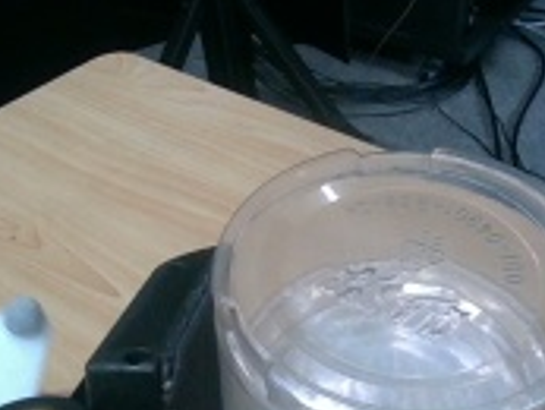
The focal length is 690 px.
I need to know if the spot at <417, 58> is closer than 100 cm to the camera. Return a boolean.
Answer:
False
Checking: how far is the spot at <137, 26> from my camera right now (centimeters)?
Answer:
161 cm
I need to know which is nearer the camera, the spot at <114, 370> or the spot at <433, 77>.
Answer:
The spot at <114, 370>
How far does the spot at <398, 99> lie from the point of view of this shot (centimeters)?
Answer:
167 cm
